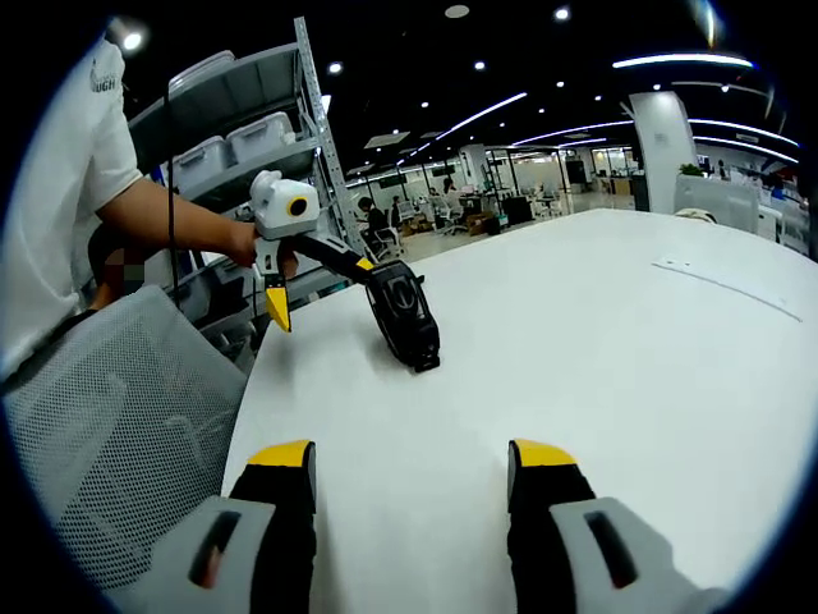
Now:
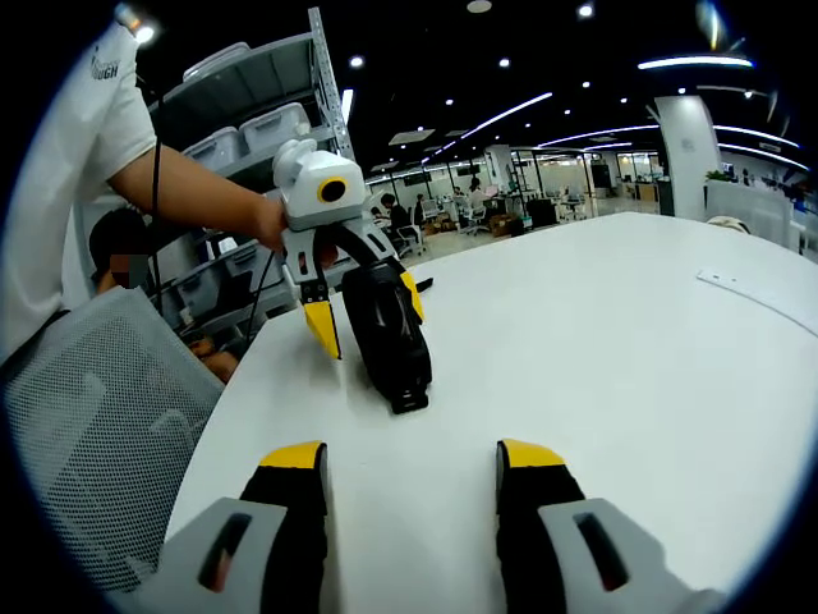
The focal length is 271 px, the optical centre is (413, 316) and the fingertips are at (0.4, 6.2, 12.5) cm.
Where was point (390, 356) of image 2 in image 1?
[408, 332]
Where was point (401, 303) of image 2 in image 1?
[416, 290]
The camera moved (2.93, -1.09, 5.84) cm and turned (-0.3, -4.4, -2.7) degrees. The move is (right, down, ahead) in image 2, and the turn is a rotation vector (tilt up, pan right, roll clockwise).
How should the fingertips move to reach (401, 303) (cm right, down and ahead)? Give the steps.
Match in image 1: (416, 290)
Lens distortion: small
Without the rotation = (416, 290) rotated by (0.3, 4.4, 2.7) degrees = (438, 289)
Shift in x = 438 - 401 = 37 px
Pixels from centre = 438 - 413 = 25 px
Depth = (focal length * move right - pixels from centre * move ahead) / shift = (271 * 2.93 - 25 * 5.84) / 37 = (794.03 - 146) / 37 = 648.03 / 37 = 17.5 cm
Right of the camera = (x - centre x) * depth / focal length = (401 - 413) * 17.5 / 271 = -0.8 cm
Down from the camera = (y - centre y) * depth / focal length = (303 - 316) * 17.5 / 271 = -0.8 cm
Offset = (right, down, depth) - fingertips = (-0.8, -0.8, 17.5) - (0.4, 6.2, 12.5) = (-1.2, -7.0, 5.0) cm
Between the fingers? no
